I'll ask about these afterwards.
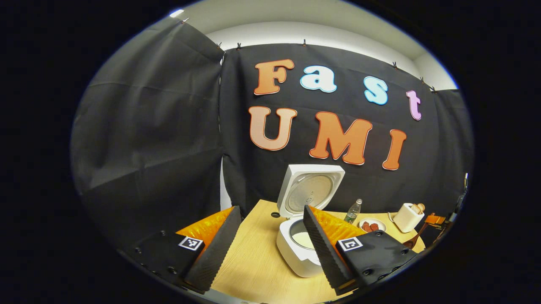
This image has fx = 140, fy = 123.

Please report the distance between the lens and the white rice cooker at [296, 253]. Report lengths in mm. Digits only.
296
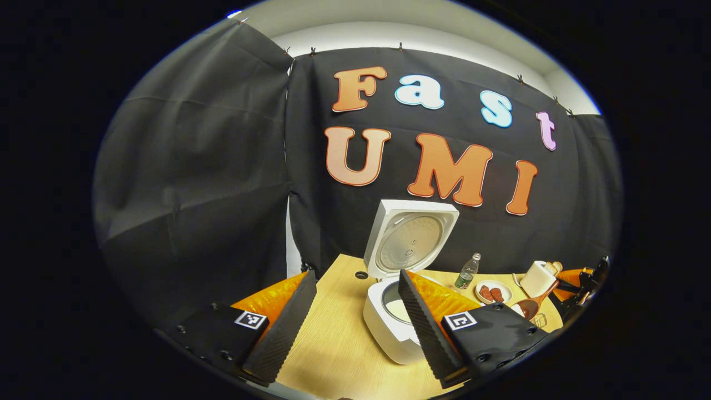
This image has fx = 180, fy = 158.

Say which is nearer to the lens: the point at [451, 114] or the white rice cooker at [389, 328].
white rice cooker at [389, 328]
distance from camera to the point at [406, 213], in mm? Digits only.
358
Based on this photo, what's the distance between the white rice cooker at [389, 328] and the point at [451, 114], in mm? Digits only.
894
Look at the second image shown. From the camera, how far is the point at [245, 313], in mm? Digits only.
63
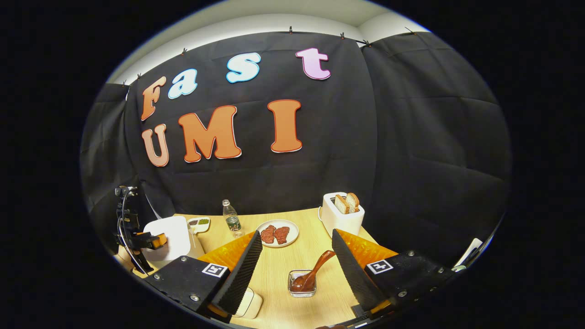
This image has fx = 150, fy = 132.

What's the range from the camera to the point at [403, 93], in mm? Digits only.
516
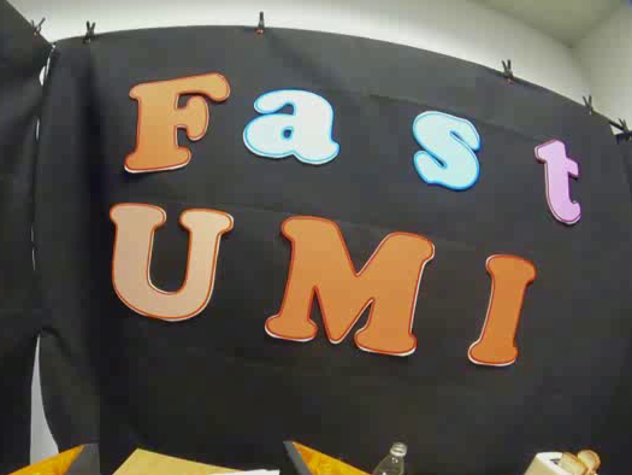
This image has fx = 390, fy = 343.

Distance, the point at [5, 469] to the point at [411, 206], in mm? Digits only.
1331
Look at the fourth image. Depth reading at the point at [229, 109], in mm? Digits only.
918
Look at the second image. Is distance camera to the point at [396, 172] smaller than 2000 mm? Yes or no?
Yes.
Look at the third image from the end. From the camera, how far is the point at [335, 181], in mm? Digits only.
871
